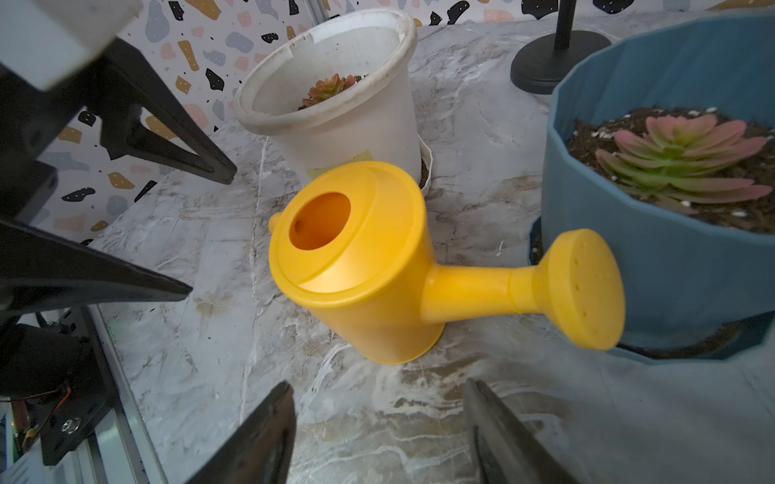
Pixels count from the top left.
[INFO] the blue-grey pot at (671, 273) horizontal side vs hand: right
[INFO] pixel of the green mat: Not in view.
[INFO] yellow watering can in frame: Yes.
